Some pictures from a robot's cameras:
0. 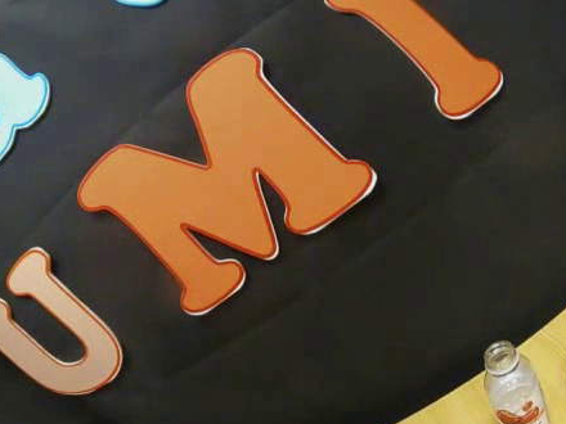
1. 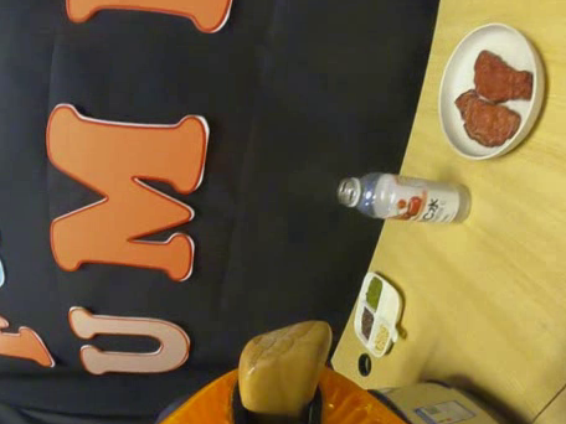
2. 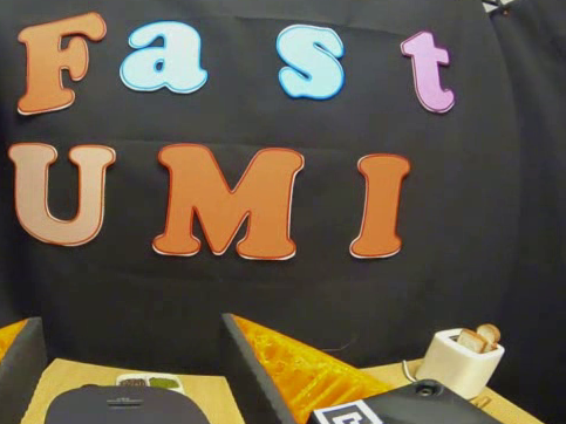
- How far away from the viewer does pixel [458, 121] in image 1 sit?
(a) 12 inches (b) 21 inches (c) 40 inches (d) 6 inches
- (b) 21 inches
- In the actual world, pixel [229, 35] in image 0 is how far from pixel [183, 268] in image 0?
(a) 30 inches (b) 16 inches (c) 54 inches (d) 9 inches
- (b) 16 inches
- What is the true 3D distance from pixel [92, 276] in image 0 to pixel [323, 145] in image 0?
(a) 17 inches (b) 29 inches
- (a) 17 inches
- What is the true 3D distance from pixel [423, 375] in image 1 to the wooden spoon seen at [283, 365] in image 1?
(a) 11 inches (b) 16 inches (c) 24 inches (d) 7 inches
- (c) 24 inches
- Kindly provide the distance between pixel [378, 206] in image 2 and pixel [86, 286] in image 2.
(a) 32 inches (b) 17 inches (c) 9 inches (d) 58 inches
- (a) 32 inches
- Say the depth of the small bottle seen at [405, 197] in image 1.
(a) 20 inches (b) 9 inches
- (a) 20 inches
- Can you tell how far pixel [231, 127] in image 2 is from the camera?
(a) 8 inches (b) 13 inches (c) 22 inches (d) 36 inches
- (d) 36 inches
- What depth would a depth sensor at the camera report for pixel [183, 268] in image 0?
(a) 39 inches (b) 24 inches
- (b) 24 inches
